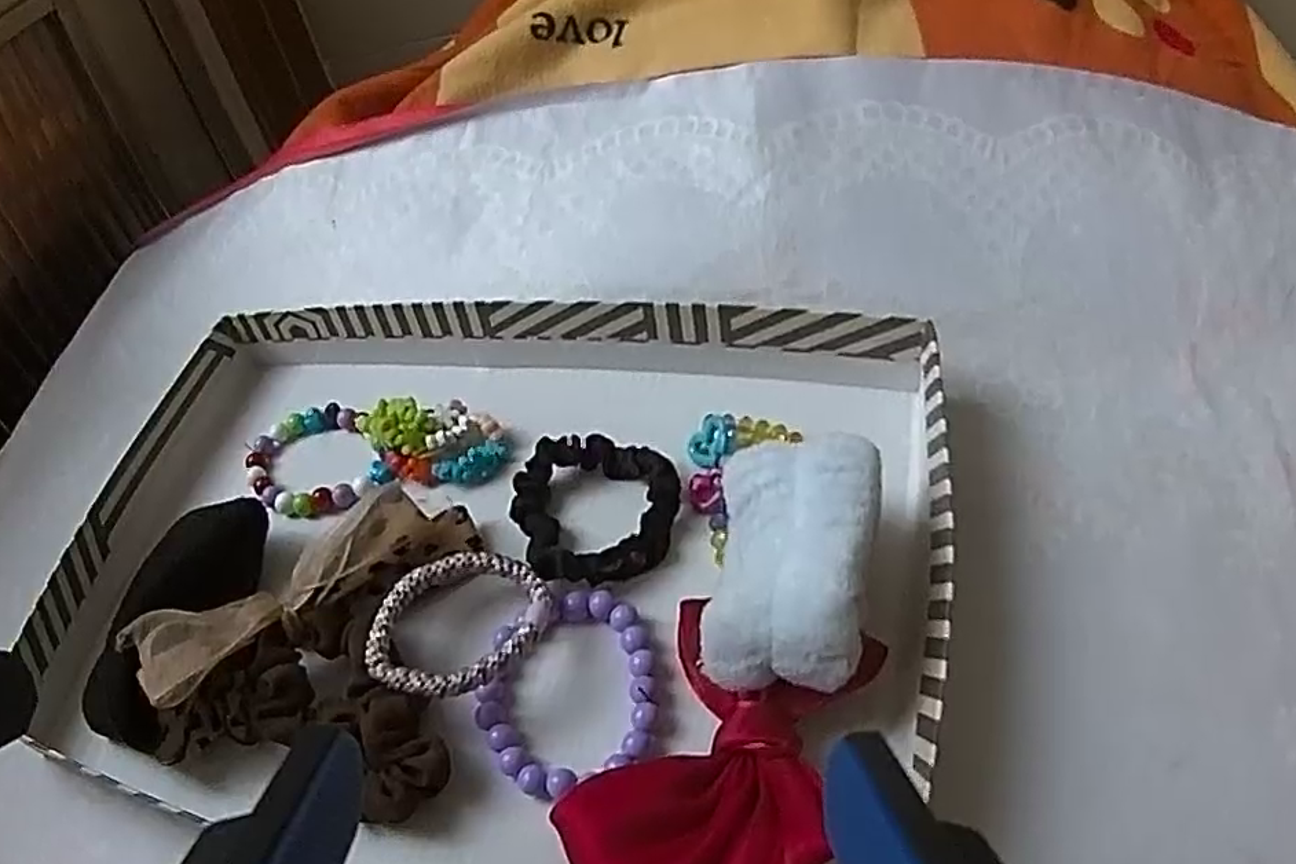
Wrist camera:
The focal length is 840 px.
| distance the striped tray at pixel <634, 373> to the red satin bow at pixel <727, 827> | 19.9 cm |
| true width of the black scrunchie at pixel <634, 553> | 6.0 cm |
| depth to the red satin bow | 20.7 cm |
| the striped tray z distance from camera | 34.6 cm |
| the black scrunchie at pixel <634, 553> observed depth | 28.2 cm |
